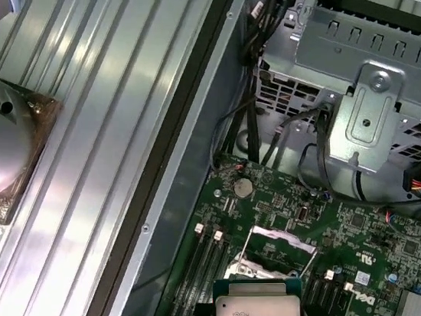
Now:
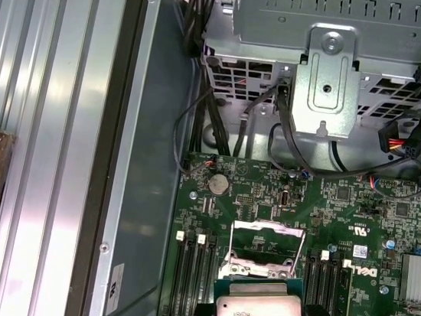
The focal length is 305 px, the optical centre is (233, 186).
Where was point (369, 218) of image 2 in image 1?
[377, 249]
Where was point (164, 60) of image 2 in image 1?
[224, 68]
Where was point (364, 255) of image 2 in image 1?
[365, 283]
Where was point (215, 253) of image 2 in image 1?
[227, 251]
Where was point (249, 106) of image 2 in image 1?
[285, 121]
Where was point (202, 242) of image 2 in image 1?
[218, 238]
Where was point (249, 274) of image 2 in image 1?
[254, 277]
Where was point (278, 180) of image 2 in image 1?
[299, 196]
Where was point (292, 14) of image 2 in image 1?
[348, 47]
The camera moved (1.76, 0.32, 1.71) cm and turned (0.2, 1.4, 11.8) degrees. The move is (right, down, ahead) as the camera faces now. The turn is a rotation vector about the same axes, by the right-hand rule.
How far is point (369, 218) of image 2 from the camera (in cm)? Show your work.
Same point in image 1: (377, 249)
Lens distortion: small
Without the rotation = (377, 249) rotated by (-0.2, -1.4, -11.8) degrees = (378, 220)
Parallax in x = 378 - 369 = 9 px, too small to triangulate
Depth by eye ~ 29.4 cm
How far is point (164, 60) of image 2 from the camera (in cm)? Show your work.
Same point in image 1: (224, 68)
Lens distortion: small
Without the rotation = (224, 68) rotated by (-0.2, -1.4, -11.8) degrees = (193, 74)
Parallax in x = 193 - 164 = 29 px
Pixels from centre = 193 - 233 = -40 px
Depth = (focal length * move right - pixels from centre * move ahead) / parallax = (305 * 1.76 - (-40) * 1.71) / 29 = (536.8 - (-68.4)) / 29 = 605.2 / 29 = 20.9 cm
